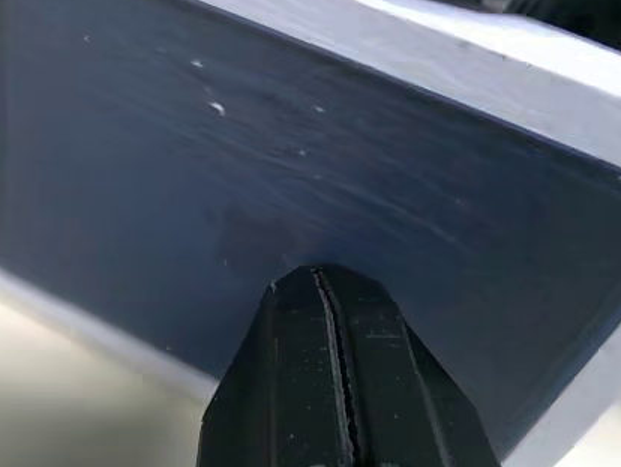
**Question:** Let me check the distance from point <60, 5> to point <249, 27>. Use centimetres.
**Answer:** 3 centimetres

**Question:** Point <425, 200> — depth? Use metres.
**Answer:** 0.09 metres

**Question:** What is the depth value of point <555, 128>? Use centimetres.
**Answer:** 8 centimetres

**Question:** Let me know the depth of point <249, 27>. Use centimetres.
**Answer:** 9 centimetres

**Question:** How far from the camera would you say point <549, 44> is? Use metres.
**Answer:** 0.09 metres

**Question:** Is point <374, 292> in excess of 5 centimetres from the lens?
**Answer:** yes

